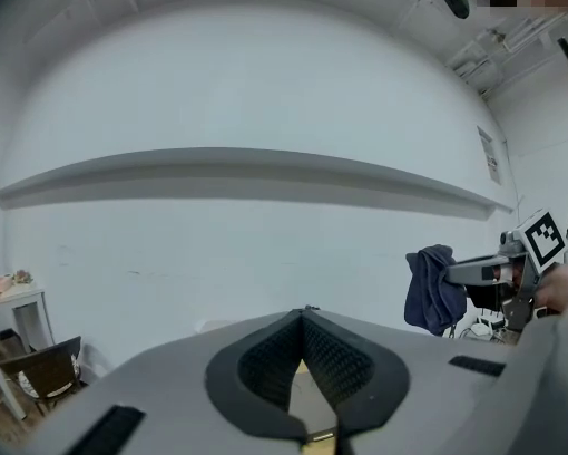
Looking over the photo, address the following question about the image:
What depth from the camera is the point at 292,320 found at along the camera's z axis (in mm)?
95

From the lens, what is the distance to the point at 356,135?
62.0 cm

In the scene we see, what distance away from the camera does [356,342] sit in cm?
6.3

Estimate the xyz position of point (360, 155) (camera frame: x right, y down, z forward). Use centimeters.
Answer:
(30.4, -29.5, 61.0)

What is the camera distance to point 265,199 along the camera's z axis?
717 mm

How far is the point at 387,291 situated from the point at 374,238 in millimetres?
302

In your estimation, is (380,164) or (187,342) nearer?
(187,342)

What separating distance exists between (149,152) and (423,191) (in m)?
1.405

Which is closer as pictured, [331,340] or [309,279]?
[331,340]

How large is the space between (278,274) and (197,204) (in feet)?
1.515

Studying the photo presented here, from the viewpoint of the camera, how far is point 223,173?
0.702m

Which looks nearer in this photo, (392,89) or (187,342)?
(187,342)

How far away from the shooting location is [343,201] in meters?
0.756

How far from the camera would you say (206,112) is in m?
0.557

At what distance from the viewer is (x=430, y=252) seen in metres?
0.202

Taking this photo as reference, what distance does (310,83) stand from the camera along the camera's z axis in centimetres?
62.0

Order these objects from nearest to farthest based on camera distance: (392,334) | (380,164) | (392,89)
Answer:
(392,334)
(380,164)
(392,89)

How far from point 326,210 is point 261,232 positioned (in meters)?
0.310

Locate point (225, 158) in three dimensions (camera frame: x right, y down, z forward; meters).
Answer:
(-0.237, -0.275, 0.639)

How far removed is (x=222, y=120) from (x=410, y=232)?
106.0 cm

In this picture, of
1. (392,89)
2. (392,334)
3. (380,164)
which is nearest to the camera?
(392,334)

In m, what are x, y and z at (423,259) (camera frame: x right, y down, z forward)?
(0.218, 0.050, 0.210)

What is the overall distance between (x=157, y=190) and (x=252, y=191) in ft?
1.445
